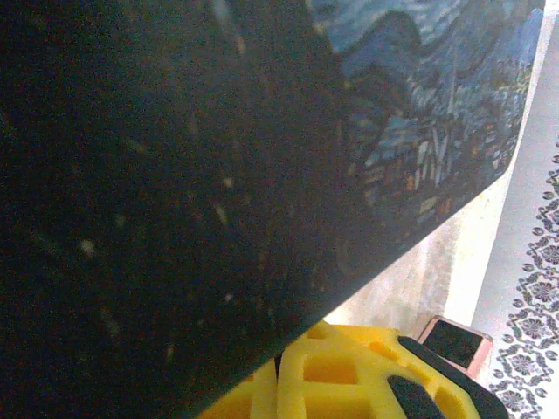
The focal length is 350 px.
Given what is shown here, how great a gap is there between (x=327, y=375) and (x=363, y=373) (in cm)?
1.1

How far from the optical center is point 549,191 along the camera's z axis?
53.9 centimetres

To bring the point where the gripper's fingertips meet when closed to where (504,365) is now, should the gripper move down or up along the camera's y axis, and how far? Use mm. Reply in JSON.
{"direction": "down", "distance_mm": 211}

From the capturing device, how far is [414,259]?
0.934 ft

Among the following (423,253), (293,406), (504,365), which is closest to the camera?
(293,406)

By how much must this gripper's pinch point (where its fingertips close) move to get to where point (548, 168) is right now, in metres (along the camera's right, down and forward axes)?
(0.439, -0.104, 0.451)

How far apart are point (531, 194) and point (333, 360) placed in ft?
2.080

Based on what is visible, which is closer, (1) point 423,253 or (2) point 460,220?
(1) point 423,253

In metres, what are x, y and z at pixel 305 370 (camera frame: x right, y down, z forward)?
(0.006, 0.032, 0.069)

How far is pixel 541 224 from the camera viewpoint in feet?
1.772

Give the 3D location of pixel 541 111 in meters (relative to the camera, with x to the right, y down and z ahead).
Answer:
(0.442, -0.167, 0.562)

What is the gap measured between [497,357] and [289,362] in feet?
2.092

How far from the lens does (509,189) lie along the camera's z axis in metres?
0.574

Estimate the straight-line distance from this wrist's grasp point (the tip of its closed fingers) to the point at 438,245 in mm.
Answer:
276

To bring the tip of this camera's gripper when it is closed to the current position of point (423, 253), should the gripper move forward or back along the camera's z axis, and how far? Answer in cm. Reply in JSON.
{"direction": "forward", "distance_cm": 20.2}

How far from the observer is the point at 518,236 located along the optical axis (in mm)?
556

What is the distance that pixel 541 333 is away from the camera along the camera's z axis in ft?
1.708

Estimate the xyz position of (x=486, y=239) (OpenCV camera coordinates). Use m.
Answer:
(0.299, 0.038, 0.478)

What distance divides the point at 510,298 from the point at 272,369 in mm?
629

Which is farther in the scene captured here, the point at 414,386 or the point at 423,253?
the point at 423,253

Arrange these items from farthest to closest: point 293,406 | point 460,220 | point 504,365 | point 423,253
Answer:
point 504,365 > point 460,220 > point 423,253 > point 293,406

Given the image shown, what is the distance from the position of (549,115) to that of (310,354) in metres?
0.680

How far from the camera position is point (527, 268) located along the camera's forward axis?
0.543 meters

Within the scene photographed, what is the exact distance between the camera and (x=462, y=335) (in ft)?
1.069

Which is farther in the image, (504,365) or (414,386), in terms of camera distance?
(504,365)

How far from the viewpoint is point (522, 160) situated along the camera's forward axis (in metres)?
0.568

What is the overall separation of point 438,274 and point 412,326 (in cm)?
6.1
